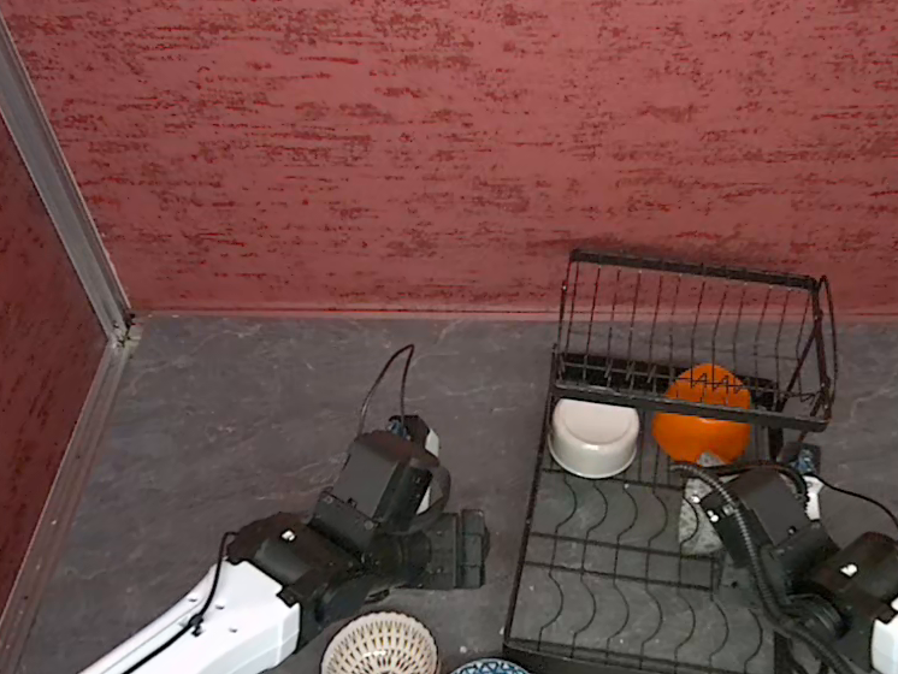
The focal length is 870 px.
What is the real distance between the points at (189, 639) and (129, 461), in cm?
63.8
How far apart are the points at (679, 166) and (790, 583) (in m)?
0.62
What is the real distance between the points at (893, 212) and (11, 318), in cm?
109.9
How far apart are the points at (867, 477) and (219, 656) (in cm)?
84.3
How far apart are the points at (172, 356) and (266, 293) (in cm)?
15.7
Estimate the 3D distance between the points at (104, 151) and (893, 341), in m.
1.07
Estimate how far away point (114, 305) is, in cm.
123.2
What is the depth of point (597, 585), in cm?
96.9
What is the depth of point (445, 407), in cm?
113.9
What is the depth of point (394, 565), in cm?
67.3
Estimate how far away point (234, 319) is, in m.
1.24
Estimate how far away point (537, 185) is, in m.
1.10
